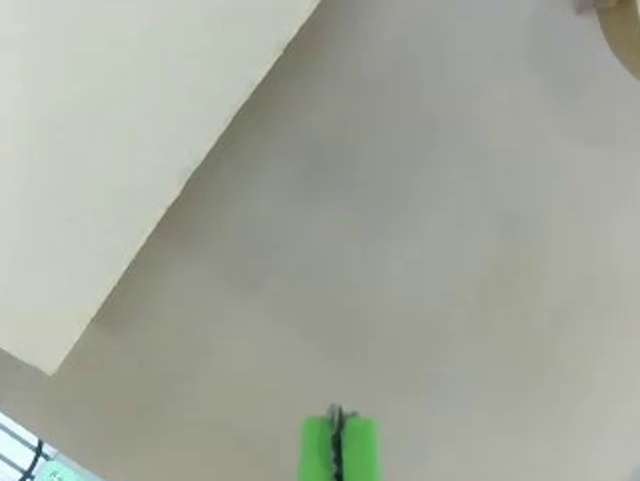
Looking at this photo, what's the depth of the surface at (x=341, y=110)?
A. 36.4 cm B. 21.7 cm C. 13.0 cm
A. 36.4 cm
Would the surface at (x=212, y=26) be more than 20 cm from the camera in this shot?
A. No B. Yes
B. Yes
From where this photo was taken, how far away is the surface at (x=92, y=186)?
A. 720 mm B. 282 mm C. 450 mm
B. 282 mm
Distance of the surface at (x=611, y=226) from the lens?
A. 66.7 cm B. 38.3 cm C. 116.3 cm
B. 38.3 cm
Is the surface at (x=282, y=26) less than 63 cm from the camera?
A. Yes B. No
A. Yes
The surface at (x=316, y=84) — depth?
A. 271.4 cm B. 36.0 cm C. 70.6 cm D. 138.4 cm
B. 36.0 cm
